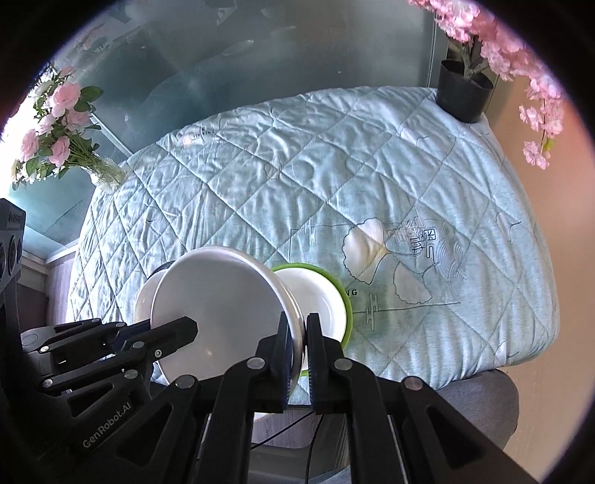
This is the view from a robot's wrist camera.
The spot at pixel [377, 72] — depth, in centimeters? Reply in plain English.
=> The range from the camera to the spot at pixel [377, 72] is 45.3 centimeters.
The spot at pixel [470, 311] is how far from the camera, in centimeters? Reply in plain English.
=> The photo places the spot at pixel [470, 311] at a depth of 23.5 centimeters.
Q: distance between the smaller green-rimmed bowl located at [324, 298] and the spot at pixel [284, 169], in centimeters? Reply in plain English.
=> In the real scene, the smaller green-rimmed bowl located at [324, 298] and the spot at pixel [284, 169] are separated by 23.7 centimeters, point to point.
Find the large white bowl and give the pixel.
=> [216, 298]
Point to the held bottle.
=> This image doesn't seem to have a held bottle in it.
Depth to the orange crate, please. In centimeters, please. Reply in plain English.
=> There isn't an orange crate in this view.
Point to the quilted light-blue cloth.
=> [335, 168]
